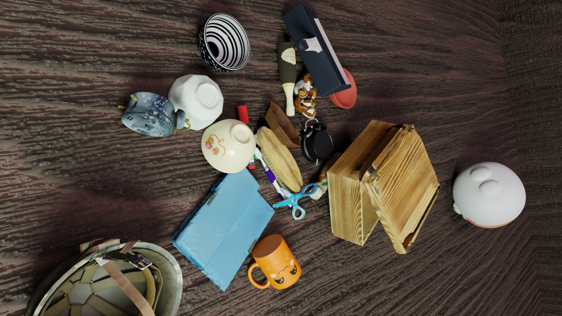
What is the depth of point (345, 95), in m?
1.167
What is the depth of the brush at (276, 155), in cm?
97.3
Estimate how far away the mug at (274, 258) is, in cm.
90.9
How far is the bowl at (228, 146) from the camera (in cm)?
84.4
